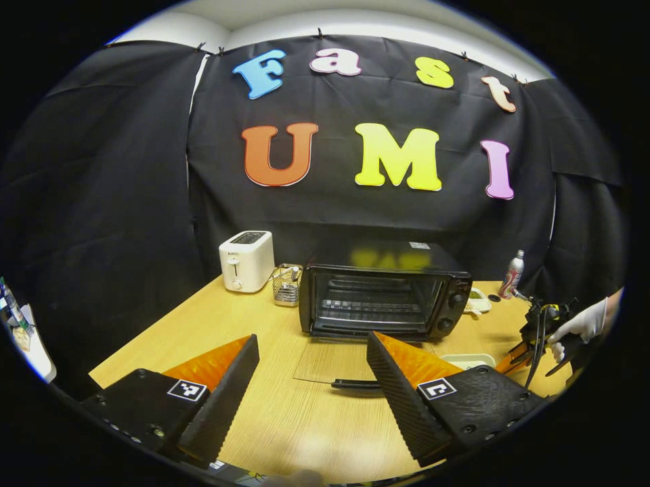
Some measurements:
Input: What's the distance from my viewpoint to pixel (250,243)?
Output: about 0.587 m
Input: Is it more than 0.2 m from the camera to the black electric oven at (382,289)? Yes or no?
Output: yes
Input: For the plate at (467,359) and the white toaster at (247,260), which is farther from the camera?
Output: the white toaster
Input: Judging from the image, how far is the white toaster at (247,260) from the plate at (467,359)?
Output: about 0.605 m
